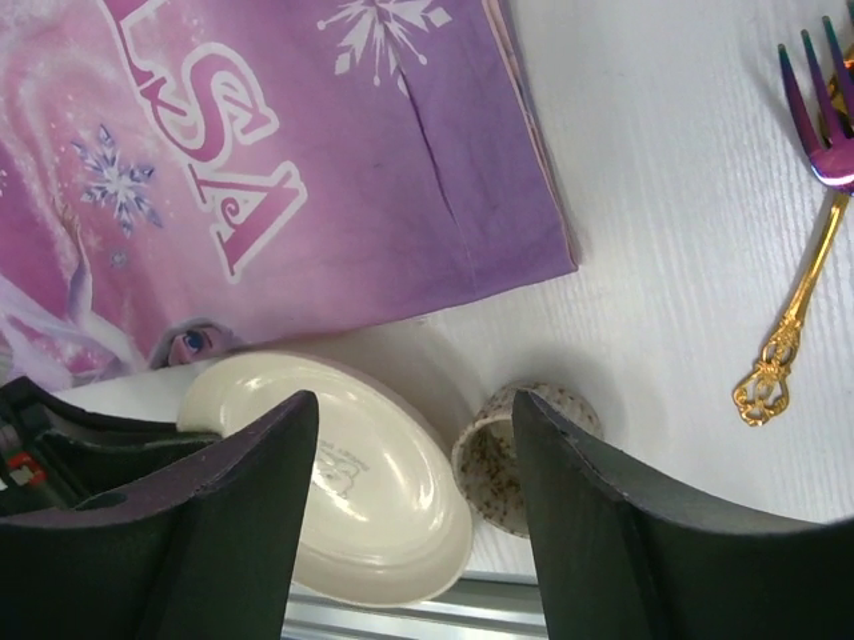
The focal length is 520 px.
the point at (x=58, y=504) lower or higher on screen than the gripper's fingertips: lower
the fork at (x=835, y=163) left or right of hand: right
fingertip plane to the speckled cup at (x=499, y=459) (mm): 45
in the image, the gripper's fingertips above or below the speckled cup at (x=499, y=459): above
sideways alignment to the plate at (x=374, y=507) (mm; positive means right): -31
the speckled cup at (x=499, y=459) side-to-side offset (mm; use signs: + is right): 43
